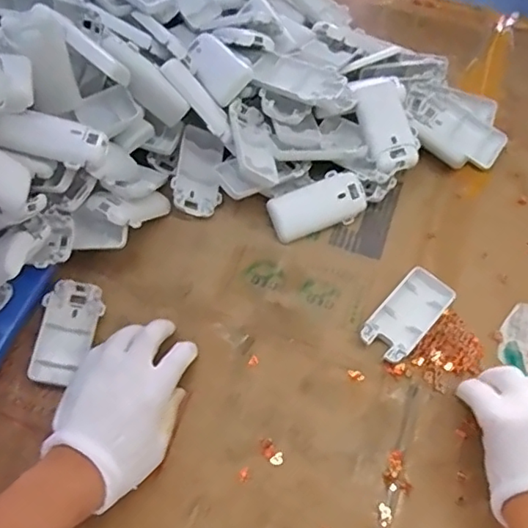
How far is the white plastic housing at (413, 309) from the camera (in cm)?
50.7
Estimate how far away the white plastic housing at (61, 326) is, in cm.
49.0
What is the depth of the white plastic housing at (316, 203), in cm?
54.8
